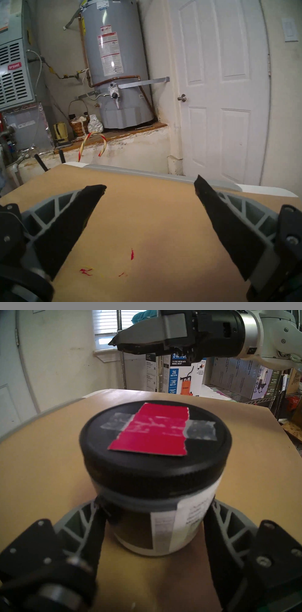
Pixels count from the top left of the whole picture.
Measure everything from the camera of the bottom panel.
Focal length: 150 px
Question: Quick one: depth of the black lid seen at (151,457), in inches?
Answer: Roughly 2.1 inches from the viewpoint.

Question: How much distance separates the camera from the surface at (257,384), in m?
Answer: Roughly 0.919 meters.

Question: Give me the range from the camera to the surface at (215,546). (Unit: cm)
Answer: Approximately 7.2 centimeters.

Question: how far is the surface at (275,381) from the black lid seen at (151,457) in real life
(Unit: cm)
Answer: Roughly 150.7 centimeters in a straight line.

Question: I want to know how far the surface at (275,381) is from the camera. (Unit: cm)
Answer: Maybe 98.0 centimeters.

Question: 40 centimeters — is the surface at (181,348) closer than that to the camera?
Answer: Yes.

